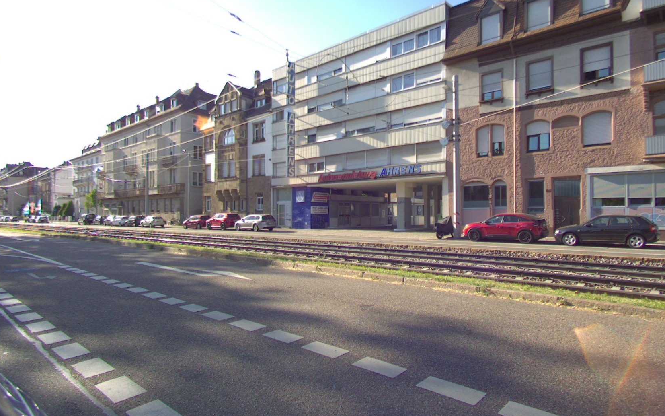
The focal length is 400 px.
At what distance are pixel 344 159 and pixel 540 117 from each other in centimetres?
1587

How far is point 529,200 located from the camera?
24425 mm

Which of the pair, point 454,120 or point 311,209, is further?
point 311,209

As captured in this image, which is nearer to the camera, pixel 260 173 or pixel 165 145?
pixel 260 173

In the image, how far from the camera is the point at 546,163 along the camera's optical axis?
2347 centimetres

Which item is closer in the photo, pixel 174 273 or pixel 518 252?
pixel 174 273

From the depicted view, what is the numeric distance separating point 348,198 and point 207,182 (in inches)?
787

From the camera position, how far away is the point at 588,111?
22.0 metres

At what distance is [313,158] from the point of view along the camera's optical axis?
122ft

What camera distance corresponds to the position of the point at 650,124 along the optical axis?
20.1 meters

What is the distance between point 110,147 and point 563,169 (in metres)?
74.4

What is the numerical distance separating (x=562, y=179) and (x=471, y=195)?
6.73 metres

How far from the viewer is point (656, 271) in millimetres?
10271

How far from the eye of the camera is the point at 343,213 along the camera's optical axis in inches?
1609

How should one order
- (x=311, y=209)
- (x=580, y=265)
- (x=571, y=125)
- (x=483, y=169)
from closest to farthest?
(x=580, y=265)
(x=571, y=125)
(x=483, y=169)
(x=311, y=209)

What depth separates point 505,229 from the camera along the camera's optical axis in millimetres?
20667

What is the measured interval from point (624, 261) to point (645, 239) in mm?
6950

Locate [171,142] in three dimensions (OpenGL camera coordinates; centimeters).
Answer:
(-2265, 897, -5714)

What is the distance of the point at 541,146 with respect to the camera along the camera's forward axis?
955 inches

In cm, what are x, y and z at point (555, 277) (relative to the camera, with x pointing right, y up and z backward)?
(514, -156, -913)

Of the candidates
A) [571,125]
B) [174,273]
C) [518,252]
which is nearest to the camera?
[174,273]

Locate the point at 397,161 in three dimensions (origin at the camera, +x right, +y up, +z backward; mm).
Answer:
(5046, 3537, -30956)

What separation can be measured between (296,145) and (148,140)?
105ft
